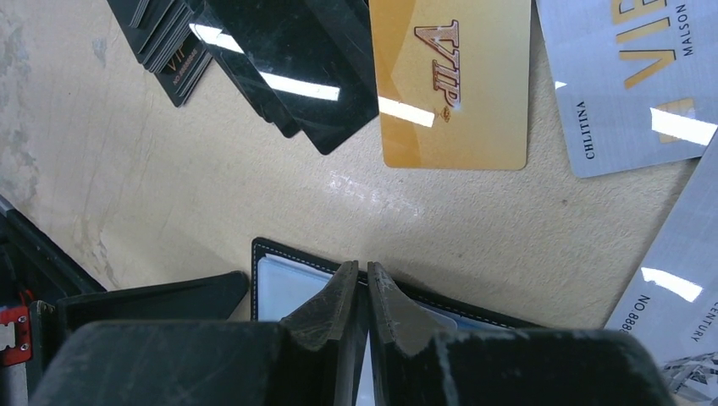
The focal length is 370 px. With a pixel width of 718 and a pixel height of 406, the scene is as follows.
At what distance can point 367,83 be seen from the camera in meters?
0.144

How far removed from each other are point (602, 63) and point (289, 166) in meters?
0.128

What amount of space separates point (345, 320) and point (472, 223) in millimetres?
73

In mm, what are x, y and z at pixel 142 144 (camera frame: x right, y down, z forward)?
(-140, -40, 229)

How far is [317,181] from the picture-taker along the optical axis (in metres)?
0.170

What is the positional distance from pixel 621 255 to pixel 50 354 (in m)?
0.207

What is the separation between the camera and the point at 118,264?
10.76 inches

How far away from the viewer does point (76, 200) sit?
0.933 feet

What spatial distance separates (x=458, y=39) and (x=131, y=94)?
7.99 inches

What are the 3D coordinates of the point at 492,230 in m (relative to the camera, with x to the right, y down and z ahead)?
(0.047, 0.008, 0.136)

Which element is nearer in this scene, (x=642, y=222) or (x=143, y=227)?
(x=642, y=222)

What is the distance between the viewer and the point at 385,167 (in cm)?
15.2

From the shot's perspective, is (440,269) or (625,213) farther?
(440,269)

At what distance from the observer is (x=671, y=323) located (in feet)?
0.372

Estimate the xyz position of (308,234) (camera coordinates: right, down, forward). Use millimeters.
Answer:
(-28, 13, 179)

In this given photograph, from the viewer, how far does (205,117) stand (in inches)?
7.75

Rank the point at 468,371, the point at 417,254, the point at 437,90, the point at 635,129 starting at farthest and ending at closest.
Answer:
the point at 417,254
the point at 437,90
the point at 635,129
the point at 468,371

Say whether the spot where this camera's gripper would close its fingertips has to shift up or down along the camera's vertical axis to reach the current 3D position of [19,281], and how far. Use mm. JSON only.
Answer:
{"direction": "down", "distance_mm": 40}

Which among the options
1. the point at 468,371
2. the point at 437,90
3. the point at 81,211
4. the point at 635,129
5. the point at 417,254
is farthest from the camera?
the point at 81,211

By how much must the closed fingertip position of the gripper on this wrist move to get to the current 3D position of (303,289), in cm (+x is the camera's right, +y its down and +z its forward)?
(-2.9, 1.4, 3.5)

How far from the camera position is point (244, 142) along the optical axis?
0.614 feet

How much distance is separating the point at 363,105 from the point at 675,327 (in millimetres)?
130

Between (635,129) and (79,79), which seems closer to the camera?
(635,129)

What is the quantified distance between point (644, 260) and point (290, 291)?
0.148 metres

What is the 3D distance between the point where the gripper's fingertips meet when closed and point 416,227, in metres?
0.029

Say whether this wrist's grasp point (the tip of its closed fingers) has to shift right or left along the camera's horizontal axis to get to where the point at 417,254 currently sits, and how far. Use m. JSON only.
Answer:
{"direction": "right", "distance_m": 0.023}

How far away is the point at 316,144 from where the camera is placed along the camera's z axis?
0.536ft
